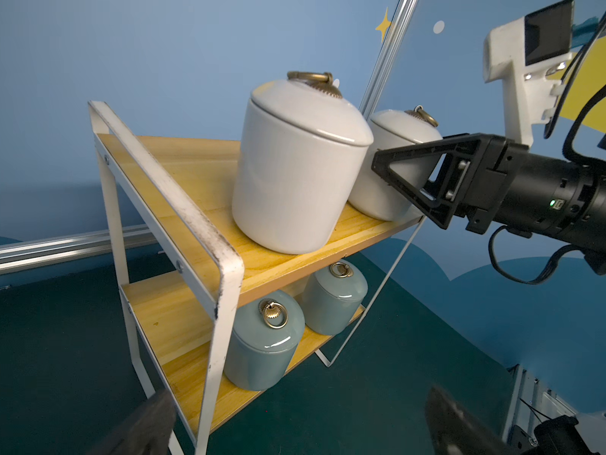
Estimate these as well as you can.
**For this image, determine the depth of the spot at column 547, row 307. I need it in cm. A rough figure will do. Tell me briefly.**
Depth: 61 cm.

**How far does the spot at column 106, row 352 lie from the point of view of this shot (cm)? A rough figure will do. Tell me briefly.**
It's about 37 cm away.

**Is the distance from the camera to the spot at column 120, row 348 smaller than the distance from the camera to the spot at column 260, row 78?**
Yes

**What's the z-distance of the spot at column 467, row 251 from the camera (cm)? A rough figure will do. Tell me briefly.**
71 cm.

**Figure out whether the spot at column 160, row 432 or the spot at column 29, row 414 is nearer the camera. Tell me briefly.**
Going with the spot at column 160, row 432.

**what is distance between the spot at column 467, row 251 and the spot at column 547, row 307
I need it in cm. A rough figure will do. Tell me briefly.**
My estimate is 20 cm.

